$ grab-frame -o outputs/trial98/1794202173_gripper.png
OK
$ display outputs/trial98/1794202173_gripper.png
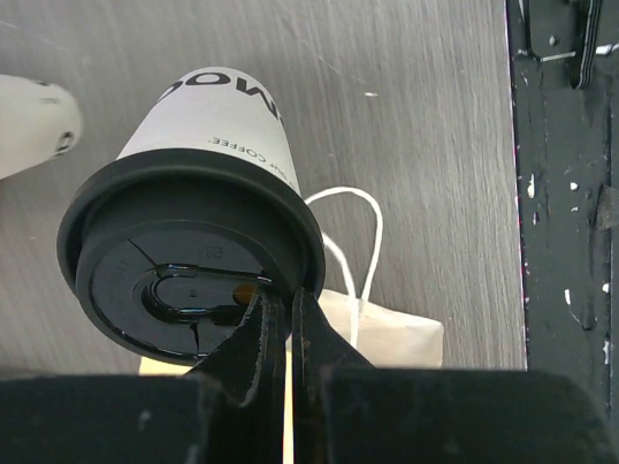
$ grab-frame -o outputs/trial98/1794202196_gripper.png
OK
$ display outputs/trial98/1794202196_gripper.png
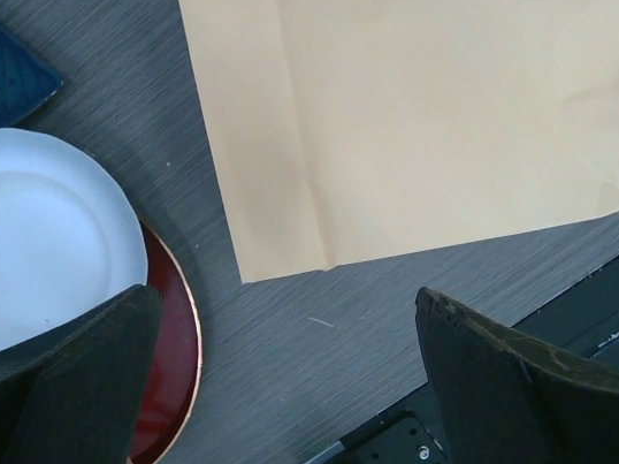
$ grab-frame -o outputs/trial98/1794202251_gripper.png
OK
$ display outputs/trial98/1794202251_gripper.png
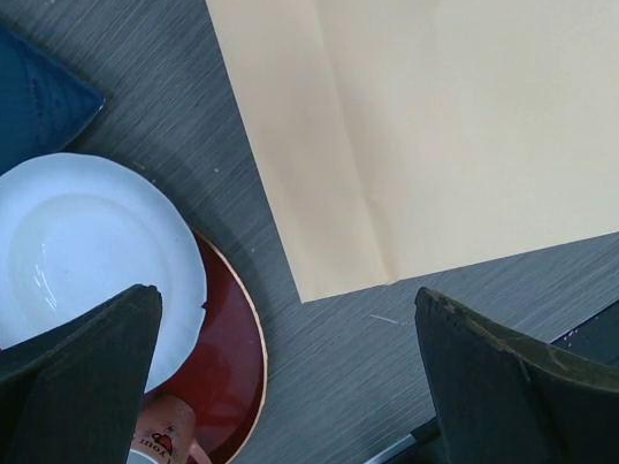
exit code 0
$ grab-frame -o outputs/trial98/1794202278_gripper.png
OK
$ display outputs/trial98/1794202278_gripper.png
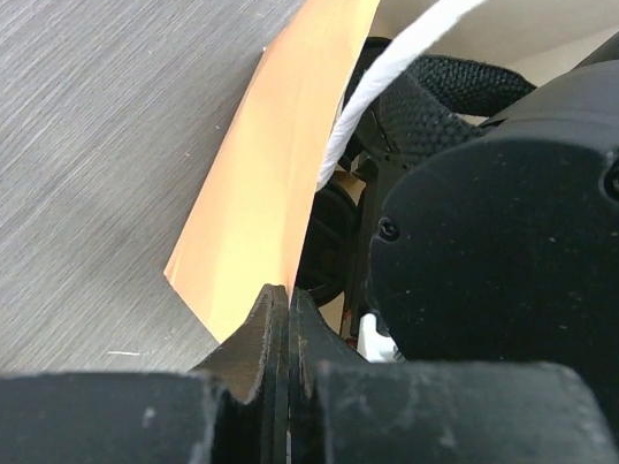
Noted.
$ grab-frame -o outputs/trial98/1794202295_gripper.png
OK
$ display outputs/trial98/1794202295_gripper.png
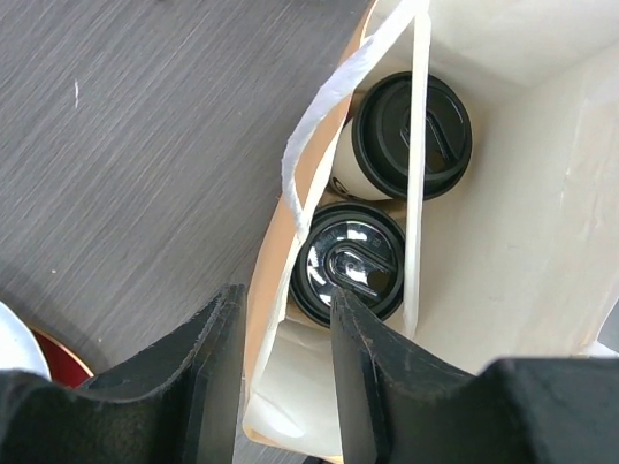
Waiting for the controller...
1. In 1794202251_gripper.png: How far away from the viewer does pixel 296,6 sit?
0.233 m
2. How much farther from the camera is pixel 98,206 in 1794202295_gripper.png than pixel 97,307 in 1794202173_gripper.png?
0.252 m
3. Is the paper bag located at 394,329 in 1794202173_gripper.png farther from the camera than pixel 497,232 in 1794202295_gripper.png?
Yep
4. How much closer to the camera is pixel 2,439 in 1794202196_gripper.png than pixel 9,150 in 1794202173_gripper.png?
0.231 m
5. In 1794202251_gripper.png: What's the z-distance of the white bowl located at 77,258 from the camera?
0.382 m
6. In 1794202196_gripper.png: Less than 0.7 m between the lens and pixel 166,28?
Yep
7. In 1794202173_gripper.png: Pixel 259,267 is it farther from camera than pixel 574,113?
Nope
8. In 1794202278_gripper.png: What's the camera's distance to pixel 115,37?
0.348 m
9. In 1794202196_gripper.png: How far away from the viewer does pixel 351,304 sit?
0.393 m
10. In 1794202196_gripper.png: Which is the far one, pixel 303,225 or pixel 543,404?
Pixel 303,225
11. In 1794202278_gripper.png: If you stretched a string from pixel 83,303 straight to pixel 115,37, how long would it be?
0.209 m
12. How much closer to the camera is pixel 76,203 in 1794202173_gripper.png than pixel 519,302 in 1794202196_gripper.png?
0.263 m
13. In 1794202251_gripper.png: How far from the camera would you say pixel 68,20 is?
0.356 m
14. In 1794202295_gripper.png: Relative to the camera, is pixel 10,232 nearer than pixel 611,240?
Nope
